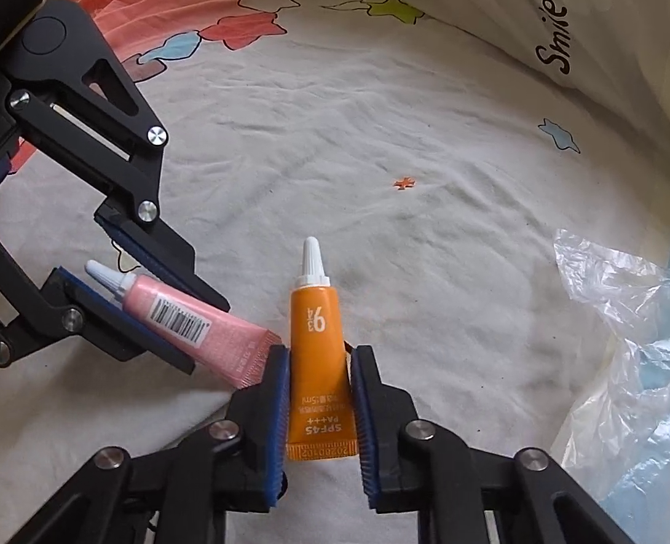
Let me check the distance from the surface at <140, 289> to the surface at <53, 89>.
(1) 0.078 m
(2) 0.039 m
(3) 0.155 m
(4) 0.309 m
1
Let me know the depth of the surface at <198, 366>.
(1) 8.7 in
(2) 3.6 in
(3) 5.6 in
3
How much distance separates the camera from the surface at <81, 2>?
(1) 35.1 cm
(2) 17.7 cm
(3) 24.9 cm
1
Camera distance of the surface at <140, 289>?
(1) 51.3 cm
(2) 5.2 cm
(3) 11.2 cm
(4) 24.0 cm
3
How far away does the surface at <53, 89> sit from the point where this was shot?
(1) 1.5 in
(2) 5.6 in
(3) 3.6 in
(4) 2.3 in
3
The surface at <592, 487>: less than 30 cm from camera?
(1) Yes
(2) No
1
